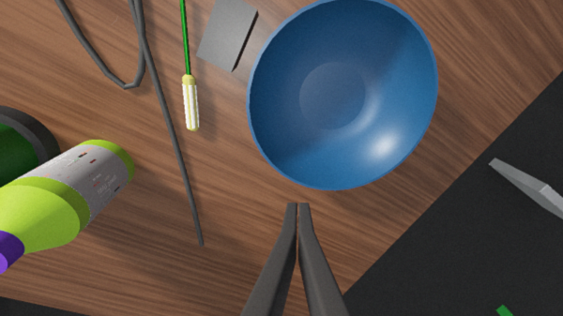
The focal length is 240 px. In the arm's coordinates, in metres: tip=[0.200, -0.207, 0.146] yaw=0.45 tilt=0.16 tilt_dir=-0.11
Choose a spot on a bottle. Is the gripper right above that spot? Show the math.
Bottle: pixel (60, 198)
Spot straight below the gripper: (283, 137)
Offset right in the image: about -0.184 m
Offset up in the image: about -0.018 m
Image right, in the arm's axes = (cos(yaw), sin(yaw)) = (cos(0.45), sin(0.45)) = (0.900, 0.435)
Image up, in the arm's axes = (-sin(yaw), cos(yaw)) = (-0.435, 0.900)
Move = offset right * image right + offset up * image up = -0.184 * (0.900, 0.435) + (-0.018) * (-0.435, 0.900) = (-0.158, -0.096) m
Goal = tip + move = (0.200, -0.207) + (-0.158, -0.096) = (0.042, -0.303) m
Length of the move = sqrt((-0.158)^2 + (-0.096)^2) = 0.185 m
Lined up (within 0.02 m)? 0.185 >= 0.02, so no
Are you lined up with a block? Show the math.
Block: pixel (227, 31)
Spot straight below the gripper: (283, 137)
Offset right in the image: about -0.048 m
Offset up in the image: about 0.108 m
Image right, in the arm's axes = (cos(yaw), sin(yaw)) = (cos(0.45), sin(0.45)) = (0.900, 0.435)
Image up, in the arm's axes = (-sin(yaw), cos(yaw)) = (-0.435, 0.900)
Move = offset right * image right + offset up * image up = -0.048 * (0.900, 0.435) + 0.108 * (-0.435, 0.900) = (-0.090, 0.076) m
Goal = tip + move = (0.200, -0.207) + (-0.090, 0.076) = (0.110, -0.131) m
Length of the move = sqrt((-0.090)^2 + 0.076^2) = 0.118 m
Lined up (within 0.02 m)? 0.118 >= 0.02, so no
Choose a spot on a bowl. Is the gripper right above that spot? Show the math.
Bowl: pixel (342, 92)
Spot straight below the gripper: (283, 137)
Offset right in the image: about 0.070 m
Offset up in the image: about 0.047 m
Image right, in the arm's axes = (cos(yaw), sin(yaw)) = (cos(0.45), sin(0.45)) = (0.900, 0.435)
Image up, in the arm's axes = (-sin(yaw), cos(yaw)) = (-0.435, 0.900)
Move = offset right * image right + offset up * image up = 0.070 * (0.900, 0.435) + 0.047 * (-0.435, 0.900) = (0.043, 0.073) m
Goal = tip + move = (0.200, -0.207) + (0.043, 0.073) = (0.243, -0.134) m
Length of the move = sqrt(0.043^2 + 0.073^2) = 0.085 m
Lined up (within 0.02 m)? 0.085 >= 0.02, so no
